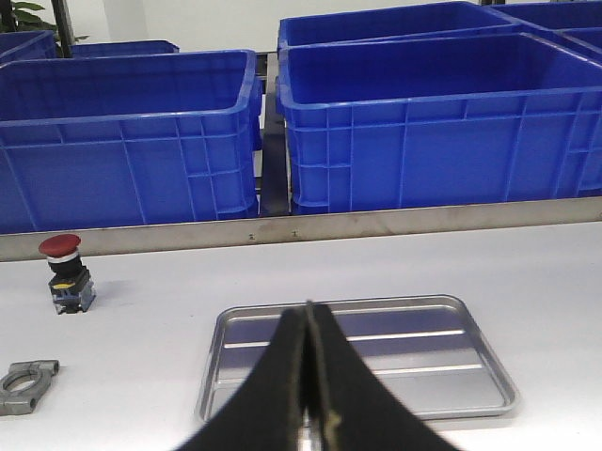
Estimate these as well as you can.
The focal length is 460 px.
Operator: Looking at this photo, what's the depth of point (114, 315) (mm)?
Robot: 480 mm
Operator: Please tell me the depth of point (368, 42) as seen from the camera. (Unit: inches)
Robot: 31.4 in
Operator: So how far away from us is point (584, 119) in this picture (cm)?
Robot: 54.9 cm
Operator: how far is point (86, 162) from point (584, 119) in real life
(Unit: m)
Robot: 0.592 m
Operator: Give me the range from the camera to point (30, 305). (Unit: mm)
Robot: 505 mm
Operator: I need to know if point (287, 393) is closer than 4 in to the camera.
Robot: yes
